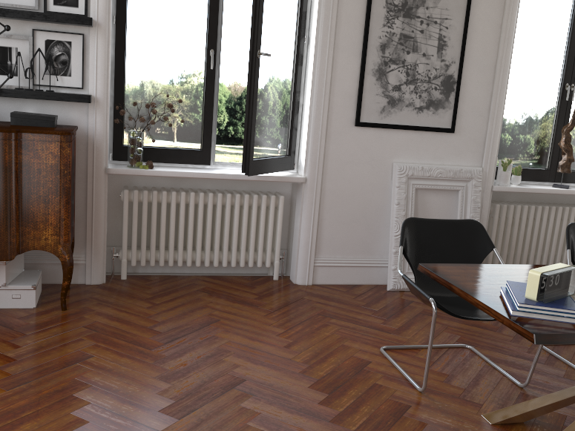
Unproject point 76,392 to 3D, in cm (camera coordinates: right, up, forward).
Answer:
(-106, -89, 330)

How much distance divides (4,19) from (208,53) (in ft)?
4.82

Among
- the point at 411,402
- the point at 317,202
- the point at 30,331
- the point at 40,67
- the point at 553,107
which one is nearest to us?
the point at 411,402

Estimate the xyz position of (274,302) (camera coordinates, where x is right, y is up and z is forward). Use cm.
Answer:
(-10, -66, 497)

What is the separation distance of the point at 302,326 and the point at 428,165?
1919mm

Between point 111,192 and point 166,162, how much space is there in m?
0.52

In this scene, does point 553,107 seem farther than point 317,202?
Yes

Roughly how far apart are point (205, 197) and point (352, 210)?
1218 mm

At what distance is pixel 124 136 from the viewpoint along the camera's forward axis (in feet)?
17.0

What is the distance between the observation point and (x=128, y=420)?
307 centimetres

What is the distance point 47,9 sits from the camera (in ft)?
15.0

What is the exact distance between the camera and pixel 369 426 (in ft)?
10.5

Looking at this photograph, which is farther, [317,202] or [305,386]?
[317,202]

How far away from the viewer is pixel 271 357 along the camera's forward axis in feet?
12.9

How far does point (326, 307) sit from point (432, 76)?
2090 millimetres

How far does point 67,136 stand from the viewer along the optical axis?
422cm

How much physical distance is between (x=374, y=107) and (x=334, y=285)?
59.2 inches

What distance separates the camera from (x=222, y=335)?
13.8 feet

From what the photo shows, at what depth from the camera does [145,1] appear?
16.5ft

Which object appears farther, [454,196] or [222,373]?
[454,196]

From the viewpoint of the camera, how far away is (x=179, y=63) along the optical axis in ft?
17.0

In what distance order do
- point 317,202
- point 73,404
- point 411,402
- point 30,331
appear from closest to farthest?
1. point 73,404
2. point 411,402
3. point 30,331
4. point 317,202

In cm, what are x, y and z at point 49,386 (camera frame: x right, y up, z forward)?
(-122, -87, 334)
